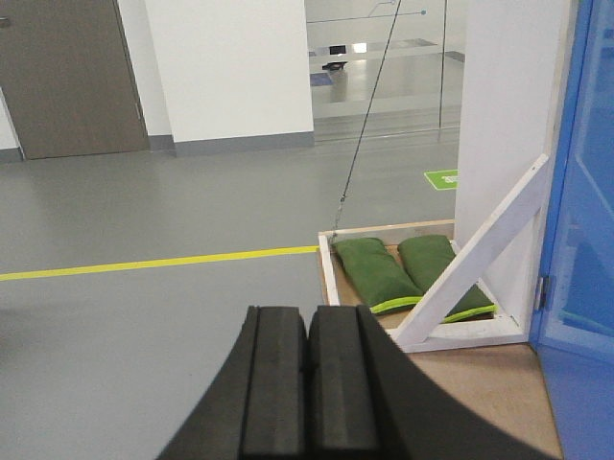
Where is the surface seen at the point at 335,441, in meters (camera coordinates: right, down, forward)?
(0.005, 0.038, 0.080)

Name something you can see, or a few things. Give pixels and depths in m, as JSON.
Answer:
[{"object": "blue door", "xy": [585, 241], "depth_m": 1.052}]

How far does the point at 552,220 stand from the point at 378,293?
0.570 metres

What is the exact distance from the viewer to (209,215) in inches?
96.66

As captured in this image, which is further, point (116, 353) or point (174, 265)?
point (174, 265)

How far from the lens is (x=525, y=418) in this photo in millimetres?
1159

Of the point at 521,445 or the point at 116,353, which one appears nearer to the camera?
the point at 521,445

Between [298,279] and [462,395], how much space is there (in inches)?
31.36

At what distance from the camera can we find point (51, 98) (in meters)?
3.462

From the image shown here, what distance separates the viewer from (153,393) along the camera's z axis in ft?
4.472

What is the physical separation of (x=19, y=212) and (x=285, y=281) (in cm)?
180.3

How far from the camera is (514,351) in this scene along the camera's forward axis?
4.475 feet

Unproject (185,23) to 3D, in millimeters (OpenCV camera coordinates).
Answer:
(-773, -1230, 3060)

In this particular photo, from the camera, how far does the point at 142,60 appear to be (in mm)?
3367

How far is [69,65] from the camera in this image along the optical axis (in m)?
3.363

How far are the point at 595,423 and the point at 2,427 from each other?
1.437m

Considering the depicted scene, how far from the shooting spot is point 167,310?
172.7 cm

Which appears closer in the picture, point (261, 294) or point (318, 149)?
point (261, 294)
